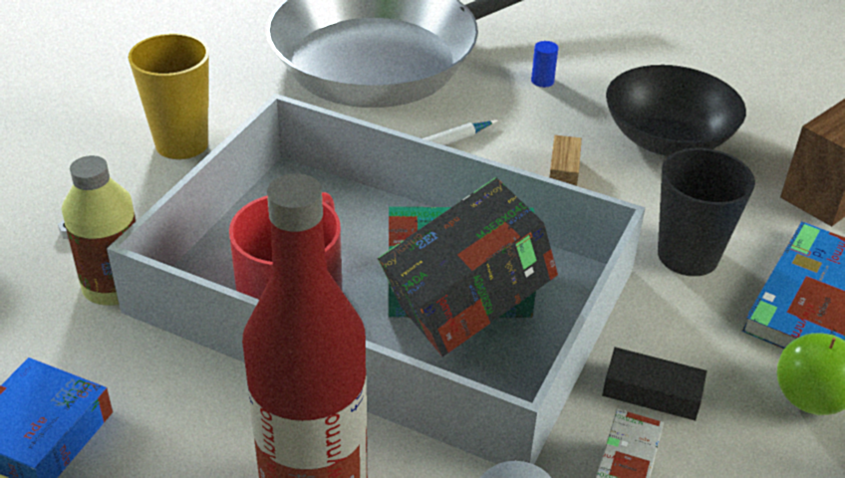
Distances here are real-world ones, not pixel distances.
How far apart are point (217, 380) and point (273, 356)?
26.2 centimetres

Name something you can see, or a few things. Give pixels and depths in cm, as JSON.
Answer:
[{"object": "cylinder", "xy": [544, 64], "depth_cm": 120.9}]

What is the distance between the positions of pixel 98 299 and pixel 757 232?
617 mm

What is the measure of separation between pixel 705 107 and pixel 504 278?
1.476 feet

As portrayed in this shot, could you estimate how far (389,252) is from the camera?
0.843m

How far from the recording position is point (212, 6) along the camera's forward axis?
134.7 cm

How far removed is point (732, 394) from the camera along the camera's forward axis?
890 mm

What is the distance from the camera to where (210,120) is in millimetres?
1163

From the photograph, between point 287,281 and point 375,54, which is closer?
point 287,281

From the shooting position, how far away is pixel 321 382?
0.648 meters

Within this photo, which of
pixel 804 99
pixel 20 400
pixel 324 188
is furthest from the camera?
pixel 804 99

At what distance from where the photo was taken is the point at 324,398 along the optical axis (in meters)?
0.658

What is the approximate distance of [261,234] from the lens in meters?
0.946

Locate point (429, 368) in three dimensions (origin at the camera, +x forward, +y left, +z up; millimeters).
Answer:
(803, -6, -96)

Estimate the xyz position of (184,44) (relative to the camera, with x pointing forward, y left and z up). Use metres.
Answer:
(1.091, 0.239, 0.196)

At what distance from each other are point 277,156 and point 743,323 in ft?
1.582

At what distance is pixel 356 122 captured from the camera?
1.037m

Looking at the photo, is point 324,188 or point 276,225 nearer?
point 276,225
